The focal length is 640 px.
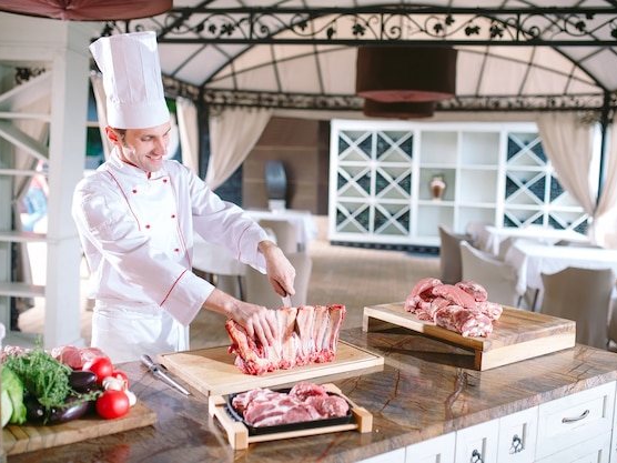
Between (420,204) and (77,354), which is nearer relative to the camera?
(77,354)

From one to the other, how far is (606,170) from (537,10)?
4273mm

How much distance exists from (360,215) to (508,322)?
31.5 ft

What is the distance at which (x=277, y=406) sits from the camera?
148 centimetres

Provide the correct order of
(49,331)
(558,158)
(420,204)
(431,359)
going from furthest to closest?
1. (420,204)
2. (558,158)
3. (49,331)
4. (431,359)

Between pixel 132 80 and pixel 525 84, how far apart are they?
30.0ft

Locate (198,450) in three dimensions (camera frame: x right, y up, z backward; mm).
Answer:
(-233, -462, -1357)

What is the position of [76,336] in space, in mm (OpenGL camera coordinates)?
(-1788, -811, -4932)

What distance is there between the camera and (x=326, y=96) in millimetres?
10916

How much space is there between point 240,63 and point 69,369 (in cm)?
937

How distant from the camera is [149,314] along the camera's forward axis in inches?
89.0

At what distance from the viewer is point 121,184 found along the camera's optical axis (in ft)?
7.17

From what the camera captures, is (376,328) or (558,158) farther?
(558,158)

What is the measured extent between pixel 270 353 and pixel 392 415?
40 cm

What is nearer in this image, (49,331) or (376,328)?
(376,328)

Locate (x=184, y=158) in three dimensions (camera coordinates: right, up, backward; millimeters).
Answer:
(-1929, 1142, -10006)

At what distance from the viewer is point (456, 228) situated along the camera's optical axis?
11.4 metres

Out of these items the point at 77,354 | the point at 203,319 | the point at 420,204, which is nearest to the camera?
the point at 77,354

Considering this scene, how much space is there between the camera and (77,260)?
483 cm

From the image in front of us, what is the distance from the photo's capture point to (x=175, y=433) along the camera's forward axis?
1.44 meters

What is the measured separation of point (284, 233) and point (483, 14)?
3.15 metres

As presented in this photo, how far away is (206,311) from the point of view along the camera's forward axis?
683cm

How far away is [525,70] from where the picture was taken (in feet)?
32.7
